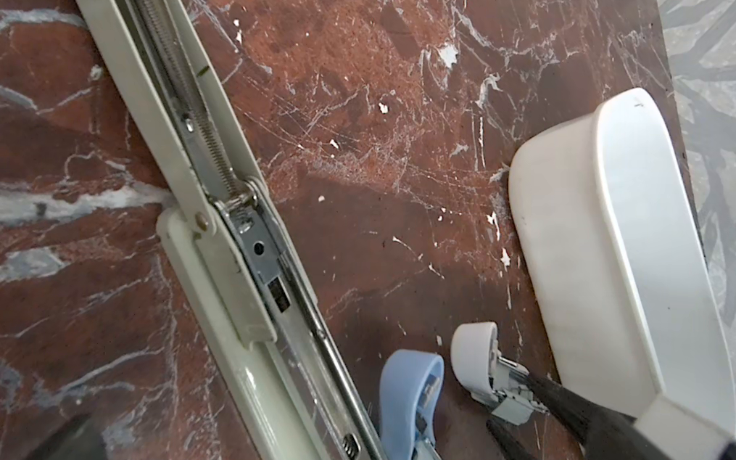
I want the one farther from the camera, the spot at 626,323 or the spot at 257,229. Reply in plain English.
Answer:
I'd go with the spot at 626,323.
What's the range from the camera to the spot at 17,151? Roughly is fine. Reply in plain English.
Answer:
Depth: 0.13 m.
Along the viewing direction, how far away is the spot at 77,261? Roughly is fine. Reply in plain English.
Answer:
I'd say 0.14 m.
